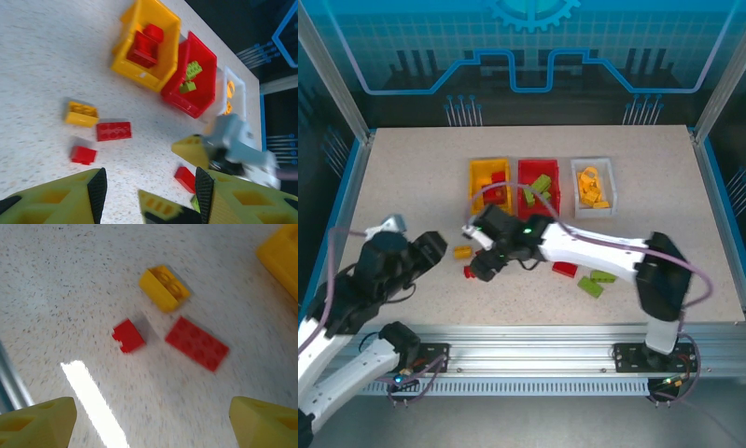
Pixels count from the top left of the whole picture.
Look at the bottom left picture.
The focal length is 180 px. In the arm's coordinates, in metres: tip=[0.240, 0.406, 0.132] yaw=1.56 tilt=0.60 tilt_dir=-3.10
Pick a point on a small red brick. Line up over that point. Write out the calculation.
Small red brick: at (128, 336)
Where the gripper would land: (155, 382)
Error right in the image ≈ -0.028 m
Error up in the image ≈ 0.050 m
Image right, in the arm's axes = (cos(yaw), sin(yaw)) = (cos(1.56), sin(1.56)) = (0.011, 1.000)
Image up, in the arm's axes = (-sin(yaw), cos(yaw)) = (-1.000, 0.011)
Move = error right * image right + error up * image up = -0.028 * (0.011, 1.000) + 0.050 * (-1.000, 0.011) = (-0.050, -0.027) m
Goal = tip + move = (0.240, 0.406) + (-0.050, -0.027) = (0.190, 0.379) m
Distance to move = sqrt((-0.050)^2 + (-0.027)^2) = 0.057 m
Already lined up (within 0.02 m)? 0.057 >= 0.02, so no
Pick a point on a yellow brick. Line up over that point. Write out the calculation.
Yellow brick: at (164, 287)
Where the gripper would land: (155, 382)
Error right in the image ≈ 0.010 m
Error up in the image ≈ 0.096 m
Image right, in the arm's axes = (cos(yaw), sin(yaw)) = (cos(1.56), sin(1.56)) = (0.011, 1.000)
Image up, in the arm's axes = (-sin(yaw), cos(yaw)) = (-1.000, 0.011)
Move = error right * image right + error up * image up = 0.010 * (0.011, 1.000) + 0.096 * (-1.000, 0.011) = (-0.096, 0.011) m
Goal = tip + move = (0.240, 0.406) + (-0.096, 0.011) = (0.144, 0.417) m
Distance to move = sqrt((-0.096)^2 + 0.011^2) = 0.097 m
Already lined up (within 0.02 m)? 0.097 >= 0.02, so no
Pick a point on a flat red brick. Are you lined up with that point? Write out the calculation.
Flat red brick: at (196, 343)
Where the gripper would land: (155, 382)
Error right in the image ≈ 0.044 m
Error up in the image ≈ 0.042 m
Image right, in the arm's axes = (cos(yaw), sin(yaw)) = (cos(1.56), sin(1.56)) = (0.011, 1.000)
Image up, in the arm's axes = (-sin(yaw), cos(yaw)) = (-1.000, 0.011)
Move = error right * image right + error up * image up = 0.044 * (0.011, 1.000) + 0.042 * (-1.000, 0.011) = (-0.042, 0.044) m
Goal = tip + move = (0.240, 0.406) + (-0.042, 0.044) = (0.198, 0.450) m
Distance to move = sqrt((-0.042)^2 + 0.044^2) = 0.061 m
Lined up (within 0.02 m)? 0.061 >= 0.02, so no
